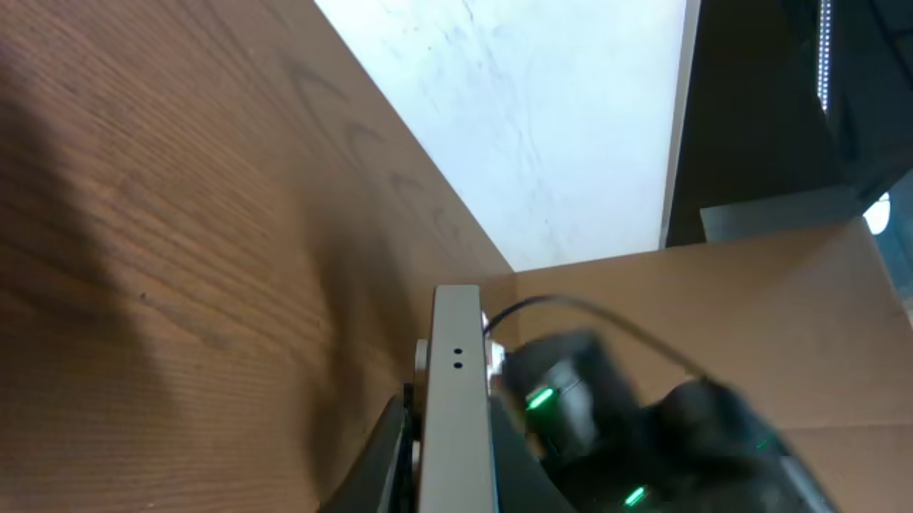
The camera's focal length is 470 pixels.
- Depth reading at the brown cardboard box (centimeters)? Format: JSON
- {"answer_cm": 91.5}
